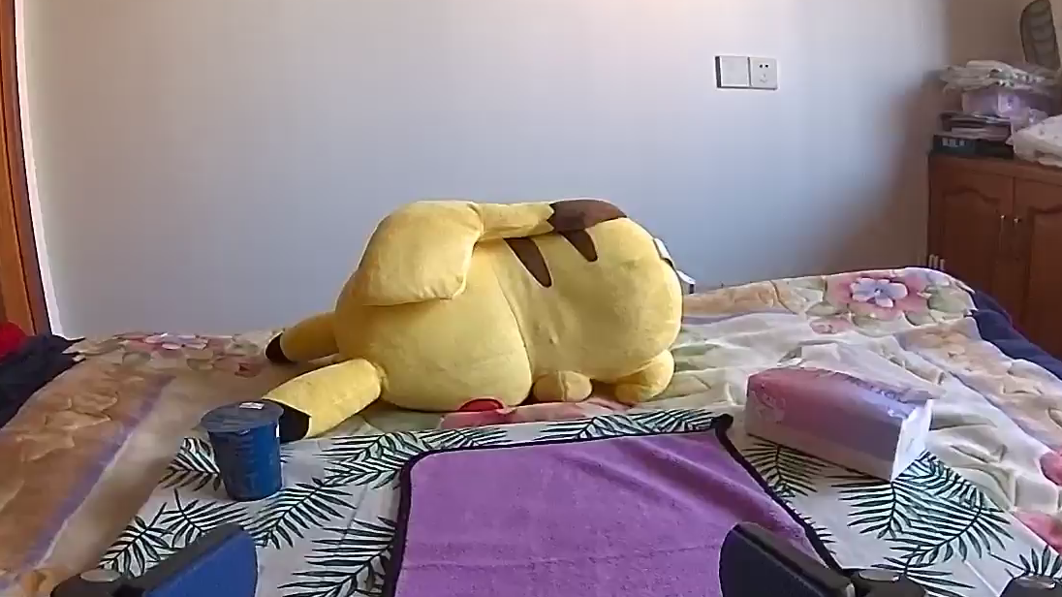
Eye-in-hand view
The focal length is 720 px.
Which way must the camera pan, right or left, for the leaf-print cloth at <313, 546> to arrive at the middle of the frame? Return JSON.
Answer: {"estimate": "left"}
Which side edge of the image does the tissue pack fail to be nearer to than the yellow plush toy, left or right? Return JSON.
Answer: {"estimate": "left"}
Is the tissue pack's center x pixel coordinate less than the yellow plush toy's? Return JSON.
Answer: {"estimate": "no"}
